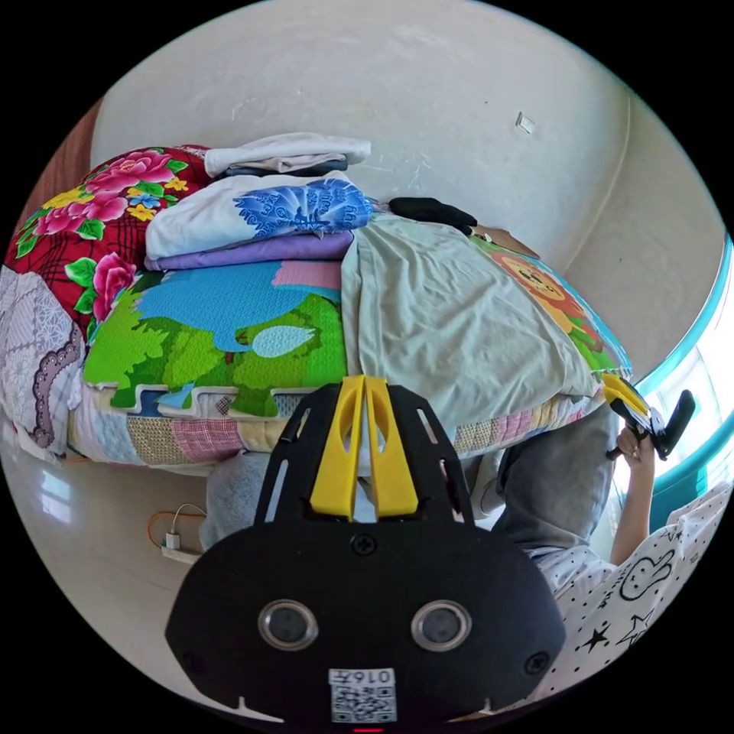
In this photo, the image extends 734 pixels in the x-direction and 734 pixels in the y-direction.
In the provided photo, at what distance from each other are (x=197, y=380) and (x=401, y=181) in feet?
4.20

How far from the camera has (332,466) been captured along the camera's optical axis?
0.07 m

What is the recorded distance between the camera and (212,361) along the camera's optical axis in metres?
0.22

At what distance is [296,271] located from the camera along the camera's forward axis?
0.36 m

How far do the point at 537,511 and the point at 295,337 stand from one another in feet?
2.21

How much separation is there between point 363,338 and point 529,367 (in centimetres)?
27.1

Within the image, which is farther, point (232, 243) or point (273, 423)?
point (232, 243)

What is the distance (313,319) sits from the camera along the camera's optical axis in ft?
0.96

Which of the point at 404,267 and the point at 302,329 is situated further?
the point at 404,267

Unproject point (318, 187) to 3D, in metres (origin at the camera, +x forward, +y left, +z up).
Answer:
(0.303, 0.092, 0.344)

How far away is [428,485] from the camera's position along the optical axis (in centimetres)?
6.5

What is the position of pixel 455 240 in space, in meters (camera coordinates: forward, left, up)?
(0.635, -0.302, 0.468)

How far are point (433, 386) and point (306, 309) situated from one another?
0.680 ft

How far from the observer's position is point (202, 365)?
21.5 cm

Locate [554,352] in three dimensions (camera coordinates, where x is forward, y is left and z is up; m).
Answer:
(0.321, -0.355, 0.042)

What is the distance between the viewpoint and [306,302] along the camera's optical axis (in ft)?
1.02

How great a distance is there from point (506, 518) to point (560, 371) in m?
0.45

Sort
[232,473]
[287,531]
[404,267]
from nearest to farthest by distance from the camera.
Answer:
[287,531] < [232,473] < [404,267]

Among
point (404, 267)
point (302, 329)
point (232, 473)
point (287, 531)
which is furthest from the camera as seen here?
point (404, 267)

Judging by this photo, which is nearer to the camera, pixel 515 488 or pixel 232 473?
pixel 232 473

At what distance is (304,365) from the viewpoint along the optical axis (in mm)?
249

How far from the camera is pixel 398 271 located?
38.8cm

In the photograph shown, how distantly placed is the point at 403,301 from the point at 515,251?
106.7 cm
